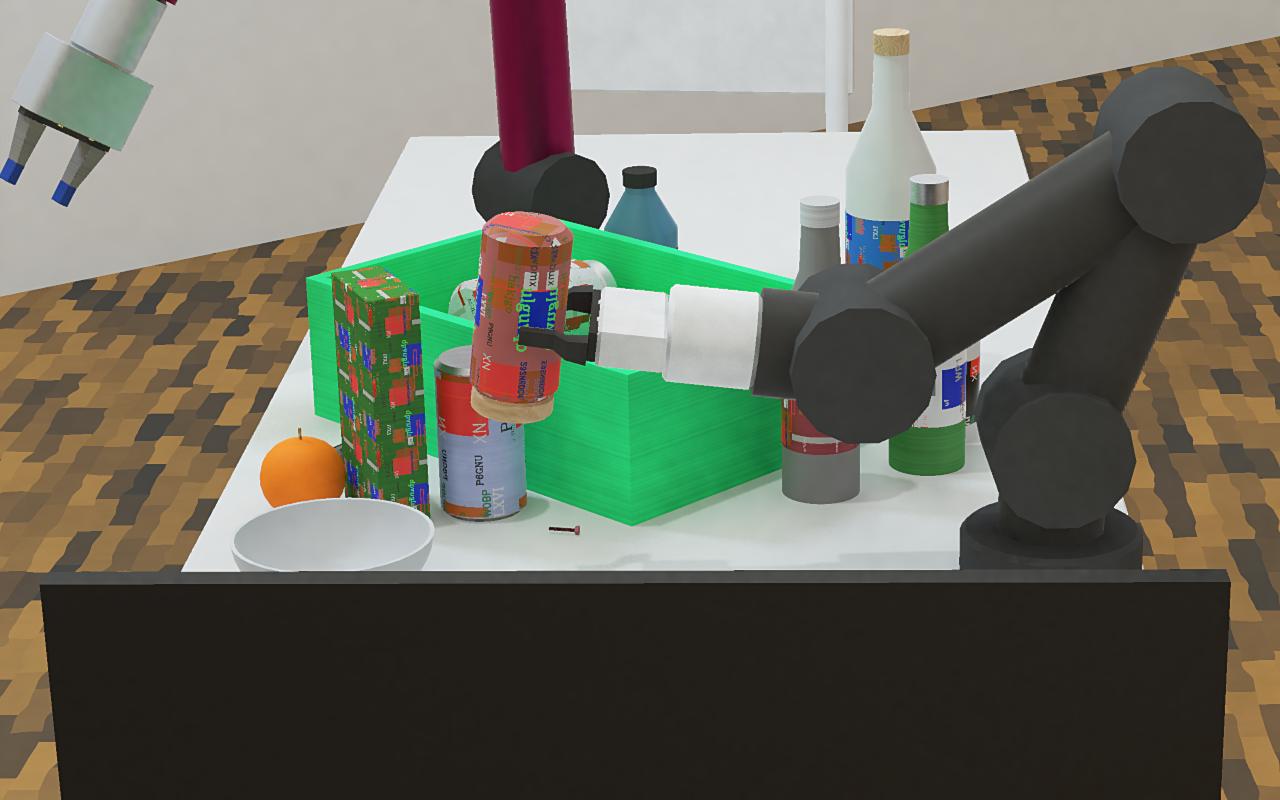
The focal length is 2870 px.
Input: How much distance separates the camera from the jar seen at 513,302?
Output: Around 1.95 m
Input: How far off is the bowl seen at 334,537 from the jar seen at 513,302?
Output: Around 0.25 m
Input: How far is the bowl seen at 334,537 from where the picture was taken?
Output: Around 2.08 m
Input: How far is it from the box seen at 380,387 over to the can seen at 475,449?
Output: Around 0.09 m
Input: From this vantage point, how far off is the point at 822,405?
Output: Around 1.94 m
